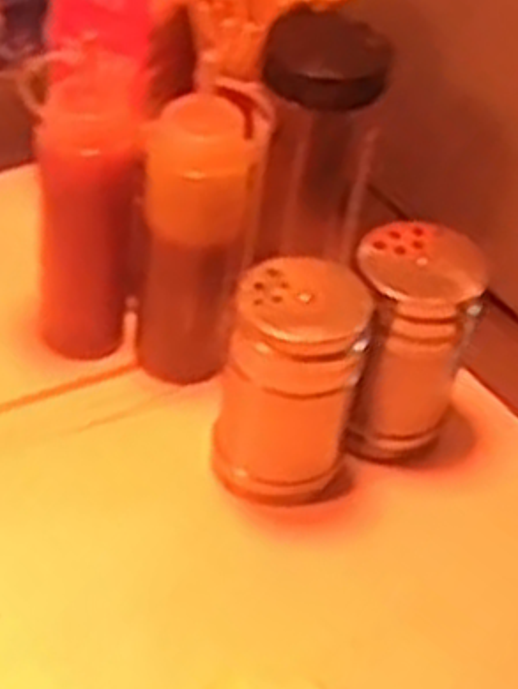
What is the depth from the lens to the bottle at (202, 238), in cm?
67.6
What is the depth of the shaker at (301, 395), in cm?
63.7
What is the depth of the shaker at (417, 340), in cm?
65.4
